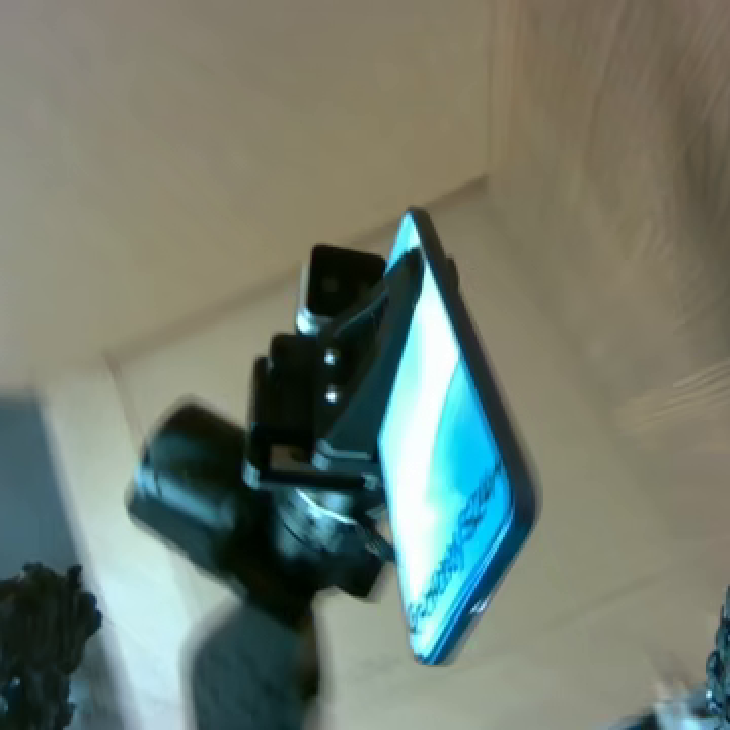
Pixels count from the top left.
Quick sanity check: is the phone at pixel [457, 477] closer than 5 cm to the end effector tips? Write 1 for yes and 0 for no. 0
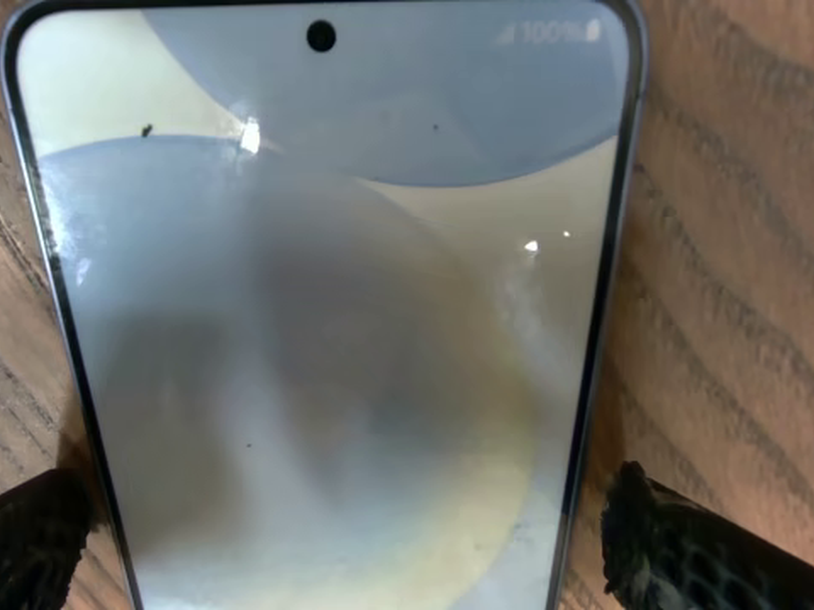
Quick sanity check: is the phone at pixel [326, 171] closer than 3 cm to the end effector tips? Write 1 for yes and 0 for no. 0
